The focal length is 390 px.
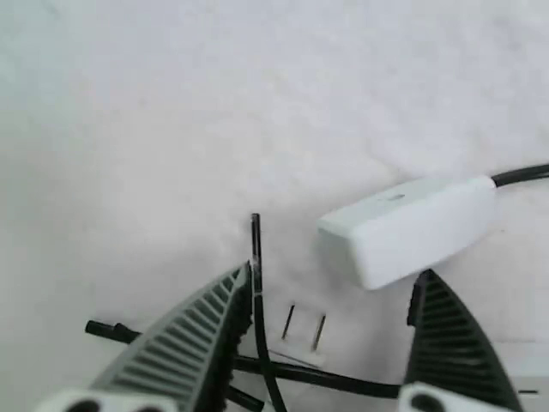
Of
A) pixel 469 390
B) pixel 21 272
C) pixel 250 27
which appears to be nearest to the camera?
pixel 469 390

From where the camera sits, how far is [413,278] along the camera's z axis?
0.137 meters

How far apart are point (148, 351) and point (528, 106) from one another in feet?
0.418

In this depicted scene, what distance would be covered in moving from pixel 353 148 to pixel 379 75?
23 millimetres

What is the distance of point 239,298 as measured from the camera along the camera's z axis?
0.373 ft

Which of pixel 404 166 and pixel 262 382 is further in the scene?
pixel 262 382

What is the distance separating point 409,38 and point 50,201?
12.7cm

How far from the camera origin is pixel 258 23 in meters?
0.116

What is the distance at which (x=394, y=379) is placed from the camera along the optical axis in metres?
0.148

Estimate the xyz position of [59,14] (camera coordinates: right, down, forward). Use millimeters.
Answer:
(-62, -56, 117)

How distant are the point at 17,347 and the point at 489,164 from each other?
0.183m

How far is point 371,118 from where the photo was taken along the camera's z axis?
0.402 feet

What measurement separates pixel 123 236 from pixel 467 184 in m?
0.114

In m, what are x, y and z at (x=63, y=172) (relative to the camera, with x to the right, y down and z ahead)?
(-0.069, -0.010, 0.132)

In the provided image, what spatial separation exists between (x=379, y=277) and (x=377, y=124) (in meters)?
0.048

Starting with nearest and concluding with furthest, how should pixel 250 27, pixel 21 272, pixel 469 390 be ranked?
pixel 469 390 → pixel 250 27 → pixel 21 272

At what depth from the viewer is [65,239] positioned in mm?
139

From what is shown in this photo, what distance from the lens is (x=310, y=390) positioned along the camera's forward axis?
0.150m

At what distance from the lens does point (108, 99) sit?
12.4 centimetres

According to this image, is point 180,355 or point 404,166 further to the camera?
point 404,166

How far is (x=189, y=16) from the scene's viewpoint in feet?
0.381

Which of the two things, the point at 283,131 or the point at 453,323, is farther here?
the point at 283,131

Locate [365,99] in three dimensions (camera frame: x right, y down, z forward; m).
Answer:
(0.031, -0.031, 0.121)
